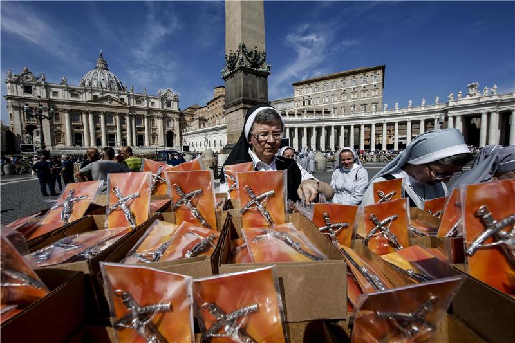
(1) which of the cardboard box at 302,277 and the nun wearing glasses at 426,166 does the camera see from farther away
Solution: The nun wearing glasses.
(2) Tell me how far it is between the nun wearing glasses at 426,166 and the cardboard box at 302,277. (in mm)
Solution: 707 mm.
